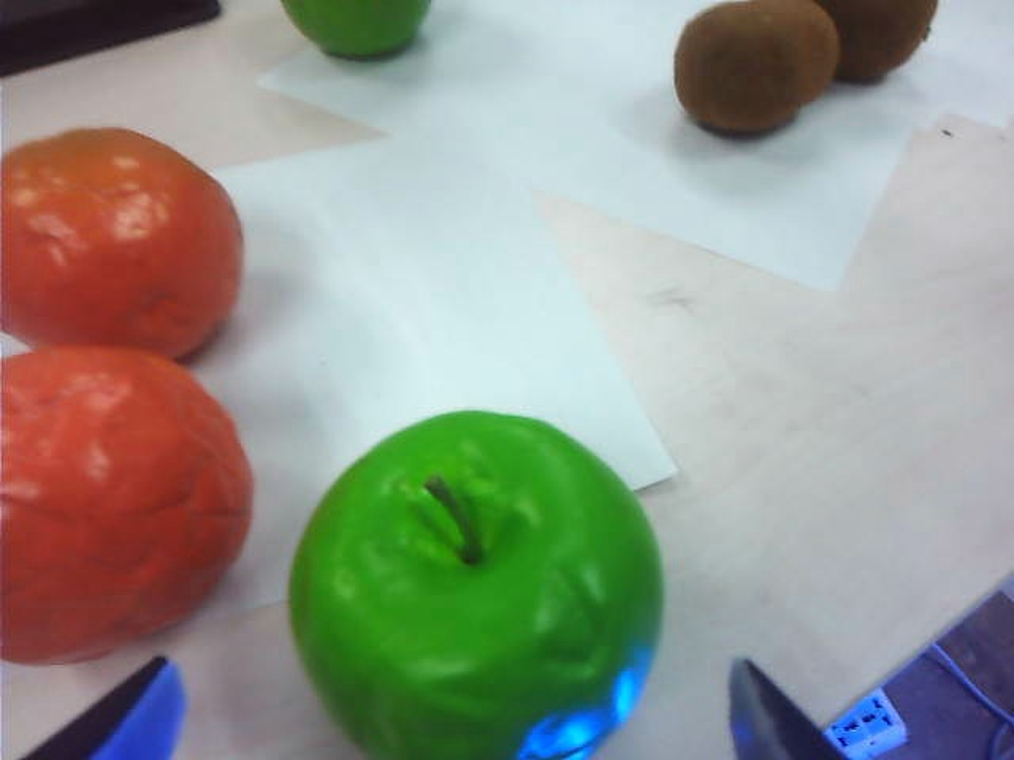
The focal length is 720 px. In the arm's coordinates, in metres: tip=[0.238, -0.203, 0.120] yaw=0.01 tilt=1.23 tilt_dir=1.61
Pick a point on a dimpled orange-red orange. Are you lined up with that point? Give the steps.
Dimpled orange-red orange: pixel (129, 483)
Going straight down, the gripper lands at: (480, 748)
Error right in the picture ≈ -0.077 m
Error up in the picture ≈ 0.050 m
Picture right, in the arm's axes = (cos(yaw), sin(yaw)) = (cos(0.01), sin(0.01)) = (1.000, 0.010)
Picture up, in the arm's axes = (-sin(yaw), cos(yaw)) = (-0.010, 1.000)
Move = error right × picture right + error up × picture up = -0.077 × (1.000, 0.010) + 0.050 × (-0.010, 1.000) = (-0.077, 0.049) m
New position = tip + move = (0.238, -0.203) + (-0.077, 0.049) = (0.161, -0.154) m
Length of the move = √((-0.077)² + 0.049²) = 0.091 m
Lined up (within 0.02 m)? 0.091 ≥ 0.02, so no
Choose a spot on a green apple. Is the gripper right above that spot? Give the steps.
Green apple: pixel (477, 578)
Going straight down, the gripper lands at: (480, 748)
Error right in the picture ≈ -0.001 m
Error up in the picture ≈ 0.028 m
Picture right, in the arm's axes = (cos(yaw), sin(yaw)) = (cos(0.01), sin(0.01)) = (1.000, 0.010)
Picture up, in the arm's axes = (-sin(yaw), cos(yaw)) = (-0.010, 1.000)
Move = error right × picture right + error up × picture up = -0.001 × (1.000, 0.010) + 0.028 × (-0.010, 1.000) = (-0.001, 0.028) m
New position = tip + move = (0.238, -0.203) + (-0.001, 0.028) = (0.237, -0.175) m
Length of the move = √((-0.001)² + 0.028²) = 0.028 m
Lined up (within 0.02 m)? 0.028 ≥ 0.02, so no
